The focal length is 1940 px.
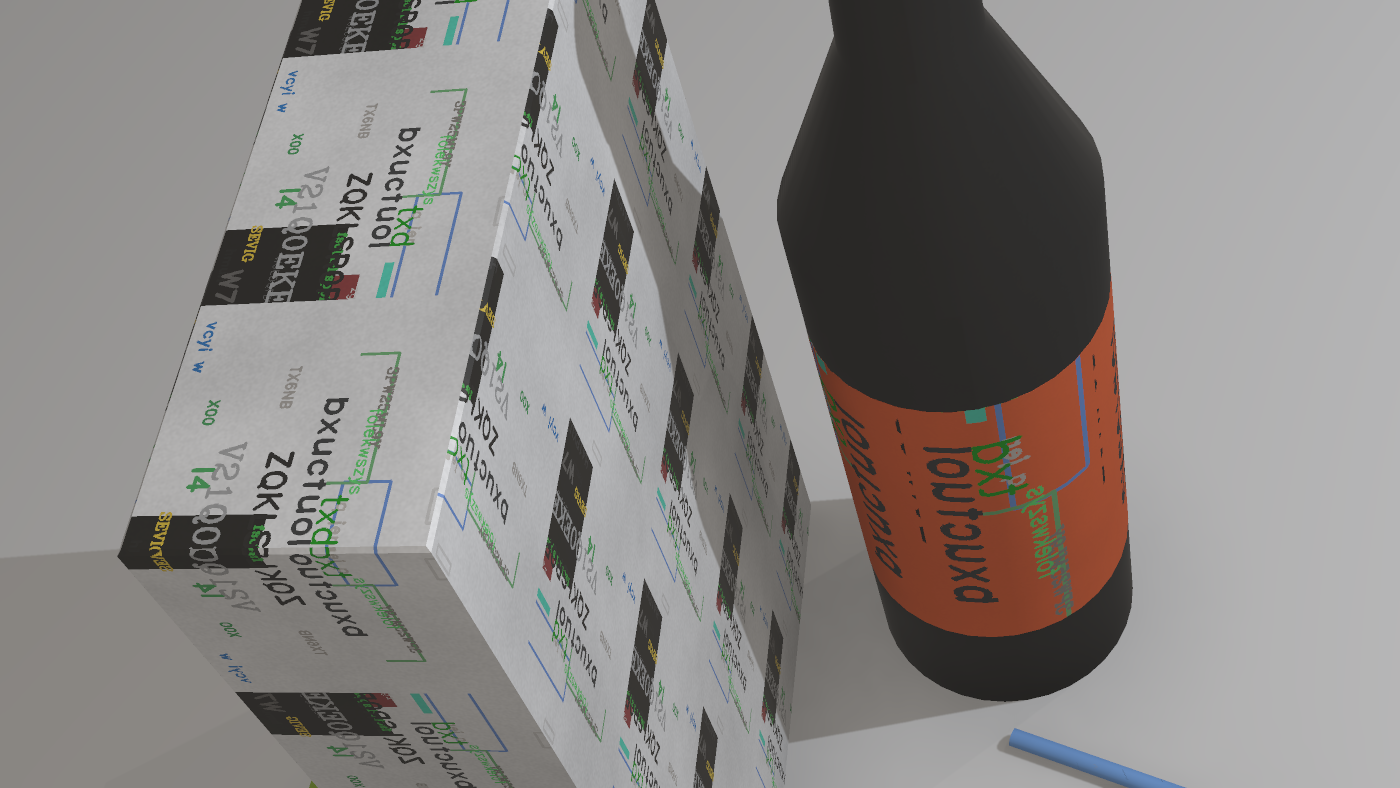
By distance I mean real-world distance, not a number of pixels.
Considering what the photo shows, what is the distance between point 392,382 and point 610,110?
0.358 feet

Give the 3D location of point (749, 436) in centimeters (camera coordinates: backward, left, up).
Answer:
(-54.2, -1.4, -1.2)

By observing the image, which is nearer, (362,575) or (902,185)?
(362,575)

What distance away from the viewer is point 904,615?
1.841 feet

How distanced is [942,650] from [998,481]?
96 millimetres

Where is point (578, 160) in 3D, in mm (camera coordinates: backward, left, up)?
(-393, 25, 47)

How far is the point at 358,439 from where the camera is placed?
325mm

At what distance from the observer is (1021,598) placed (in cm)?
52.8

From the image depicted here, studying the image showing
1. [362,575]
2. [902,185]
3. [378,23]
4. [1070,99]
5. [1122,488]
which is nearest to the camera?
[362,575]

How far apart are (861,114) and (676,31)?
37.9cm

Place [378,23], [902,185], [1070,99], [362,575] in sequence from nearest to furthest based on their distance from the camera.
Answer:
[362,575]
[378,23]
[902,185]
[1070,99]

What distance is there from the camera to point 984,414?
0.46 meters

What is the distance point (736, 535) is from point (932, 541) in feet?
0.17

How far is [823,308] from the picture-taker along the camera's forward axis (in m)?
0.45

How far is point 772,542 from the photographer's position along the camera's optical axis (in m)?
0.57

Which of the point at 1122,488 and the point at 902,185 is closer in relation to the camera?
the point at 902,185

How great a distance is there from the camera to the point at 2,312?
0.77m

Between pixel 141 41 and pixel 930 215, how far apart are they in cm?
53.2

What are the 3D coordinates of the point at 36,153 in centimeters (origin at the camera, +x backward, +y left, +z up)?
(-81.7, 27.9, 10.1)

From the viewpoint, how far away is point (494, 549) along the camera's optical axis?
0.34m

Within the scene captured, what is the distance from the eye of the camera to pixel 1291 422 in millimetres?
611

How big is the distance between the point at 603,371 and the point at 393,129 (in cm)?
7.0
